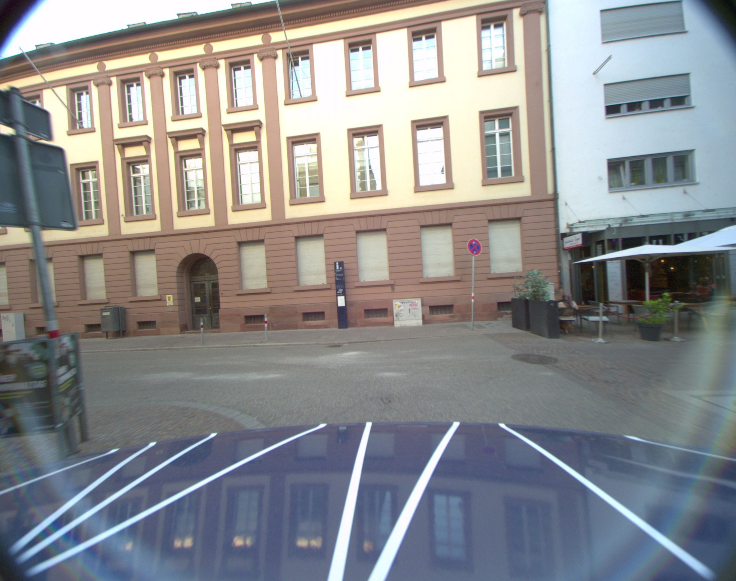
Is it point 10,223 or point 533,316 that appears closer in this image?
point 10,223

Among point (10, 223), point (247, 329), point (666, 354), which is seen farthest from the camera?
point (247, 329)

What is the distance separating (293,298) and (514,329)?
342 inches

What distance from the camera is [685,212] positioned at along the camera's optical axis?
9.59 m

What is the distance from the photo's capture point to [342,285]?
422 inches

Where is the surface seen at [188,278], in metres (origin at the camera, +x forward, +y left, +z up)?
(12.53, 8.75, 0.74)

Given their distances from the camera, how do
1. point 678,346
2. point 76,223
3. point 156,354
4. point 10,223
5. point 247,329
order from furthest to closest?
point 76,223
point 247,329
point 156,354
point 678,346
point 10,223

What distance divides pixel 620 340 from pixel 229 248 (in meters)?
14.0

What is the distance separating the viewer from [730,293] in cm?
948

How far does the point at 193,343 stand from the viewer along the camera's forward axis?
10.3 meters

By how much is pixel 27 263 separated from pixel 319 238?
9129 millimetres

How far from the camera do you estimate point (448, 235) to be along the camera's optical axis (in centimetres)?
1072

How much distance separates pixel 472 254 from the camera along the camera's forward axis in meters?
8.66

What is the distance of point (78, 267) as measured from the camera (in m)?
12.4

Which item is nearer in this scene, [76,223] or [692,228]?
[692,228]

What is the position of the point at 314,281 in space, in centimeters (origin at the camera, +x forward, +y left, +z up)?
(1139, 243, 52)

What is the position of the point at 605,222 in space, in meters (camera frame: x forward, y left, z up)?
(9.80, -8.95, 2.70)

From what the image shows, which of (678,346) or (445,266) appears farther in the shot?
(445,266)

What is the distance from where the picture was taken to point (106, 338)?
12.0m

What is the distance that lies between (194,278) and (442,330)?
12462 millimetres

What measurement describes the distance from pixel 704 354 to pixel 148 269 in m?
18.9

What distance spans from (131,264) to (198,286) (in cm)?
318

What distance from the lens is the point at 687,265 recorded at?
36.0 ft
